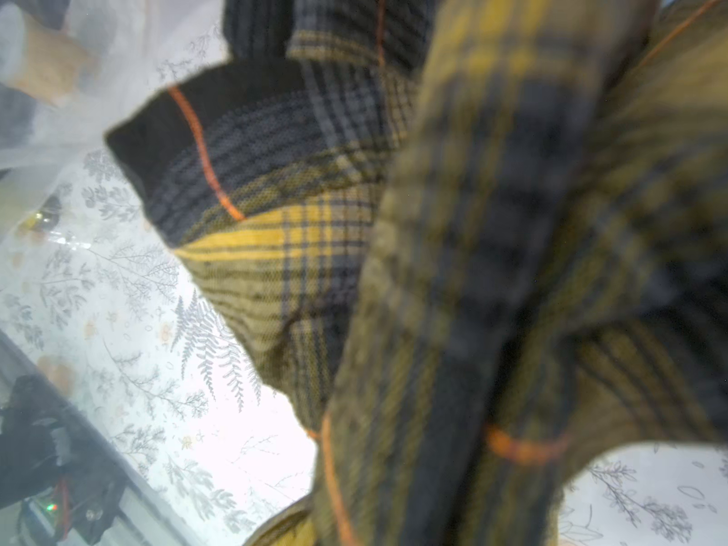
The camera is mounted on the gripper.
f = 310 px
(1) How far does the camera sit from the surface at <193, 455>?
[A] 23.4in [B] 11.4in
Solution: [B] 11.4in
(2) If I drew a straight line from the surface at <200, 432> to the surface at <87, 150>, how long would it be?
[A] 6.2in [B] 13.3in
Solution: [B] 13.3in
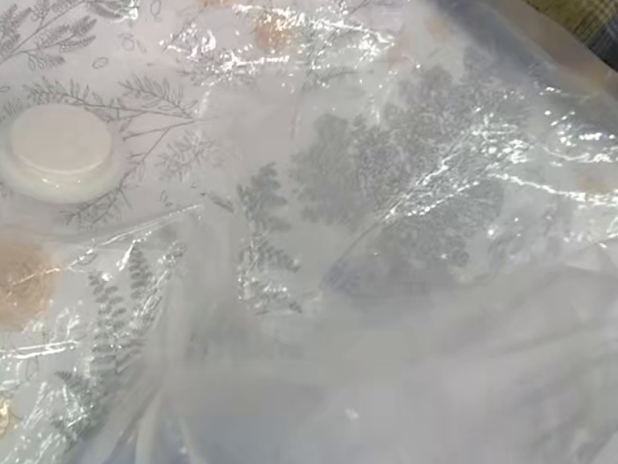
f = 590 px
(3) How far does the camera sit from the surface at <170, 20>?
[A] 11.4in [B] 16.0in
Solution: [A] 11.4in
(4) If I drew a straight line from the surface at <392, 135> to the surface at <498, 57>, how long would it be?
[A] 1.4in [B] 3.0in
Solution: [B] 3.0in
